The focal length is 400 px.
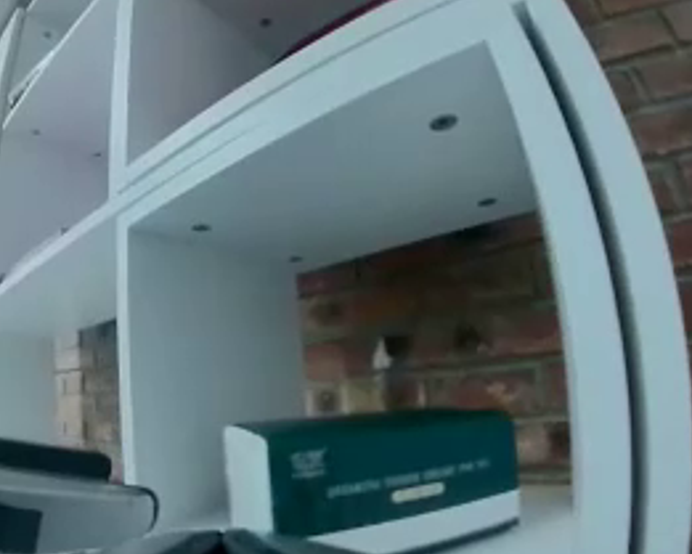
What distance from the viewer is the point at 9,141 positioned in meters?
0.518

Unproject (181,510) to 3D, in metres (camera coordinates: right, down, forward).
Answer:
(-0.115, 0.176, 0.250)

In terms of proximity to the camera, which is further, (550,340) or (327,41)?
(550,340)

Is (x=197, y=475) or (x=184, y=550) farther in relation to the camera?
(x=197, y=475)

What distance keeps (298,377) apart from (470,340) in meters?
0.191

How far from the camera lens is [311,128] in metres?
0.205

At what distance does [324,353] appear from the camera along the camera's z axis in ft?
1.704

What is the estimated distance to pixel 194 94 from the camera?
374 millimetres

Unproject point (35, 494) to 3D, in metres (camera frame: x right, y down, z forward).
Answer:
(-0.109, 0.079, 0.102)

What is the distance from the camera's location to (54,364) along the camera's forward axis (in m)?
0.738

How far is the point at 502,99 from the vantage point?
0.660 feet

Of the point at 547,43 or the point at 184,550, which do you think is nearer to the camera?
the point at 184,550

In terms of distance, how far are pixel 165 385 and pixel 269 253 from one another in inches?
6.38

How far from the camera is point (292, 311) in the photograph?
1.447ft

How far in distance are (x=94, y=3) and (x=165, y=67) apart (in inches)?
7.30

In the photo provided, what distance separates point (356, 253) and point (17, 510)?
360 mm

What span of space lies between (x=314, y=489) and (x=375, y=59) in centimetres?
20.3

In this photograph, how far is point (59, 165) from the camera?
1.978 ft

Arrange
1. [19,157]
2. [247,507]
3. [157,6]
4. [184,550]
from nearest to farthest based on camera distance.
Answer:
[184,550]
[247,507]
[157,6]
[19,157]

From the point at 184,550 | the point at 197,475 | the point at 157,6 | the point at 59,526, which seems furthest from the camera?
the point at 157,6

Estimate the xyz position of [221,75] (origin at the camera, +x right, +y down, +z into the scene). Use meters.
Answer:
(-0.128, -0.233, 0.424)

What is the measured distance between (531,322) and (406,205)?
204 mm

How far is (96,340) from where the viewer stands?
2.563 ft
